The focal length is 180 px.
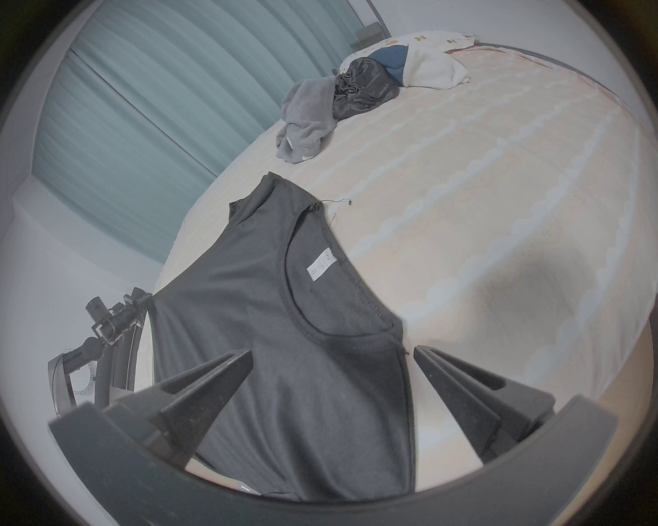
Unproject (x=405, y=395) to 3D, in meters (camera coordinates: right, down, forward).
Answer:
(0.050, 0.086, 0.094)

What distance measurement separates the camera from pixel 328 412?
111 millimetres

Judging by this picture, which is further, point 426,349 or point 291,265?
point 291,265

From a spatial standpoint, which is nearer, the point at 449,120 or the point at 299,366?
the point at 299,366

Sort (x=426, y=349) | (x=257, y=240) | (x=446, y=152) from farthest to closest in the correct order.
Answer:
(x=257, y=240), (x=446, y=152), (x=426, y=349)

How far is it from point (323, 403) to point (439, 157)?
10.44 inches

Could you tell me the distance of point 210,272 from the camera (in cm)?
29.9

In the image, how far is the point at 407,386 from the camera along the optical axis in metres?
0.10

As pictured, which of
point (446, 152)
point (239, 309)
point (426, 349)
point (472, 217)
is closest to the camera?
point (426, 349)

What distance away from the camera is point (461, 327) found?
3.72 inches

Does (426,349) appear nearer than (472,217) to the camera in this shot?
Yes

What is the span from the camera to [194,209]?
1.02 meters

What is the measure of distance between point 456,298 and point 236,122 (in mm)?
1649

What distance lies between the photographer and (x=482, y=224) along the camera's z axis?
0.368 ft

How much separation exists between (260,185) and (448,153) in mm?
321

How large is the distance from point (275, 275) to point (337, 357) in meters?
0.12

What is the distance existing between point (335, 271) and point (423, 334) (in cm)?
9.4

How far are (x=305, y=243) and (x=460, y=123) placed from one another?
0.27 m

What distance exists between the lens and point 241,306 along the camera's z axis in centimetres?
21.8

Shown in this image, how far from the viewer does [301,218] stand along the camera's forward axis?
229 mm

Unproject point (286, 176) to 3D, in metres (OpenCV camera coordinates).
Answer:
(-0.085, -0.179, 0.335)

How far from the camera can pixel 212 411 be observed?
0.171 feet

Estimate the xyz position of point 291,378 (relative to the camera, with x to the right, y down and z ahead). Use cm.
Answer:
(-3.3, 10.2, 14.0)
